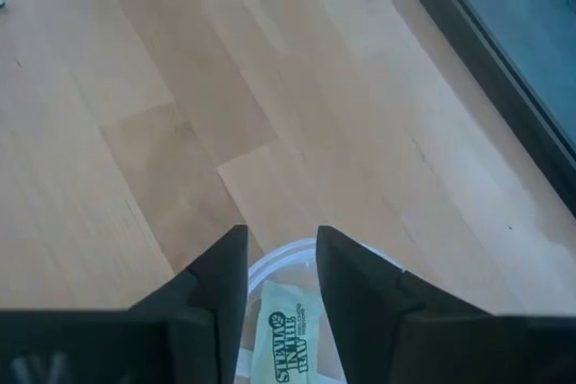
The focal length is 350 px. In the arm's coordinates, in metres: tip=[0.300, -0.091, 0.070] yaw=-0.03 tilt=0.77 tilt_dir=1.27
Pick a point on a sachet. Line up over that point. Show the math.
Sachet: pixel (287, 336)
Spot straight below the gripper: (230, 282)
Offset right in the image ≈ 0.031 m
Offset up in the image ≈ -0.026 m
Image right, in the arm's axes = (cos(yaw), sin(yaw)) = (cos(-0.03), sin(-0.03)) = (1.000, -0.030)
Image up, in the arm's axes = (-sin(yaw), cos(yaw)) = (0.030, 1.000)
Move = offset right × image right + offset up × image up = 0.031 × (1.000, -0.030) + (-0.026) × (0.030, 1.000) = (0.030, -0.027) m
Target = tip + move = (0.300, -0.091) + (0.030, -0.027) = (0.330, -0.118) m
Distance to move = √(0.030² + (-0.027)²) = 0.040 m
Already lined up (within 0.02 m)? 0.040 ≥ 0.02, so no
